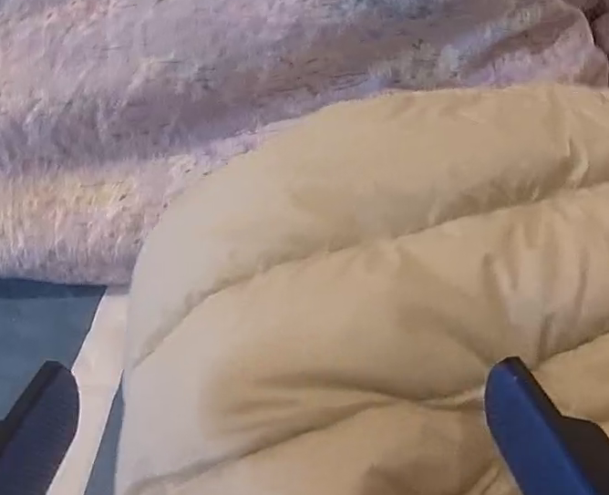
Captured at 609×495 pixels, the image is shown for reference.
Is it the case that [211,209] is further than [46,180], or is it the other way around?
[46,180]

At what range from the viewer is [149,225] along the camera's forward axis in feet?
0.950

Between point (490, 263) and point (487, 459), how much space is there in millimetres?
50

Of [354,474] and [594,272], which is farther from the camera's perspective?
[594,272]

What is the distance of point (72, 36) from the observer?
26.9 centimetres

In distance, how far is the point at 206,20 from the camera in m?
0.261

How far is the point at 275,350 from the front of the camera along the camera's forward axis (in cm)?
13.1

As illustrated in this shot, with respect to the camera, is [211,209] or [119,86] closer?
[211,209]

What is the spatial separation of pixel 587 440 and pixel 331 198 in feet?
0.319

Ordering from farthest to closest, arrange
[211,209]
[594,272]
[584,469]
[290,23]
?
[290,23], [211,209], [594,272], [584,469]

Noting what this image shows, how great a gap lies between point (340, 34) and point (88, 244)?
0.174 m

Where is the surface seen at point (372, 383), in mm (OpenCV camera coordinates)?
(16, 32, 129)

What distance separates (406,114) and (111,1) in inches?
7.17

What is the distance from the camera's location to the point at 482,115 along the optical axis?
172mm

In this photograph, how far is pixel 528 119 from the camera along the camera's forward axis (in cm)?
16.9

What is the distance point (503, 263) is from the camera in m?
0.141

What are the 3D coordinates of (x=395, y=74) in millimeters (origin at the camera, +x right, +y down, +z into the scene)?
(49, -92, 286)

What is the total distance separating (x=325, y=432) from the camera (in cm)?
12.3

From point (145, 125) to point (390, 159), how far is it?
0.562 feet

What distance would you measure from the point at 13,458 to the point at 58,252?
23.2 centimetres

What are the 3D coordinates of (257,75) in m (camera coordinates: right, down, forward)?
(-0.023, -0.087, 0.273)

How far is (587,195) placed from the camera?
0.155 m

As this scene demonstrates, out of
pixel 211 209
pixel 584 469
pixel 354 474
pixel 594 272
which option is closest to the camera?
pixel 584 469
